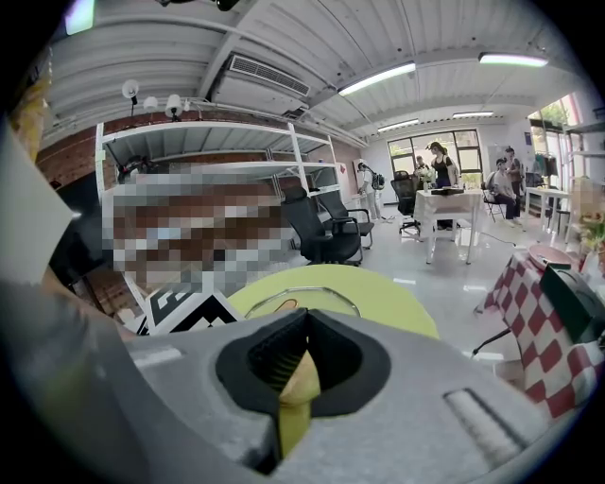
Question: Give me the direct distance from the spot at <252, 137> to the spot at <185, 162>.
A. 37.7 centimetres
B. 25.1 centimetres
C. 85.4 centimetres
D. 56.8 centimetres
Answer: C. 85.4 centimetres

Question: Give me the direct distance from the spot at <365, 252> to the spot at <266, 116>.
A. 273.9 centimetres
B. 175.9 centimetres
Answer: A. 273.9 centimetres

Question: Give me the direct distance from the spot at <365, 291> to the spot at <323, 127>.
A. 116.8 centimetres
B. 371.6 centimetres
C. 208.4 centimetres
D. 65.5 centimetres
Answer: B. 371.6 centimetres

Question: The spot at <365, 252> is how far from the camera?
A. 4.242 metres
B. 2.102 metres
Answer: B. 2.102 metres

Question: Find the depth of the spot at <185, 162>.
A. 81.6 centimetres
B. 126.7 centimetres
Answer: B. 126.7 centimetres

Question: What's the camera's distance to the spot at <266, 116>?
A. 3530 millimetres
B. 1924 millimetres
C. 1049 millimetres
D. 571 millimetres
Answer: B. 1924 millimetres

